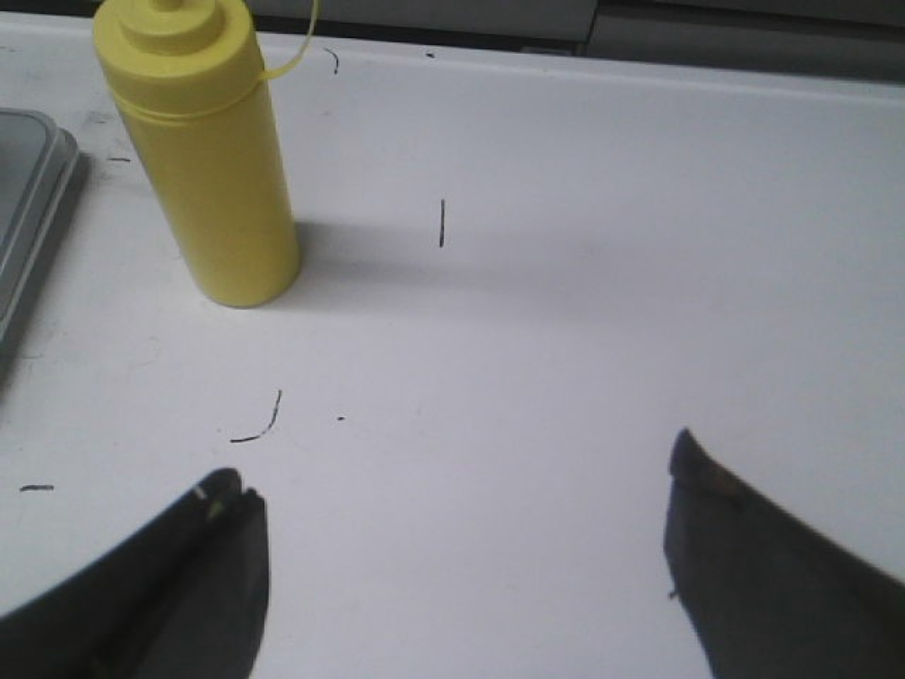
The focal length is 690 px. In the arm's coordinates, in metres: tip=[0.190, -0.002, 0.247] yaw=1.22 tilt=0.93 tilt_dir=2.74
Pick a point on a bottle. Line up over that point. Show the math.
Bottle: at (180, 60)
Going straight down, the gripper lands at: (437, 677)
Error right in the image ~ -0.099 m
Error up in the image ~ 0.191 m
Image right, in the arm's axes = (cos(yaw), sin(yaw)) = (cos(1.22), sin(1.22)) = (0.344, 0.939)
Image up, in the arm's axes = (-sin(yaw), cos(yaw)) = (-0.939, 0.344)
Move = error right * image right + error up * image up = -0.099 * (0.344, 0.939) + 0.191 * (-0.939, 0.344) = (-0.213, -0.027) m
New position = tip + move = (0.190, -0.002) + (-0.213, -0.027) = (-0.023, -0.029) m
Length of the move = sqrt((-0.213)**2 + (-0.027)**2) = 0.215 m
Lined up before moving (within 0.02 m)? 0.215 >= 0.02, so no
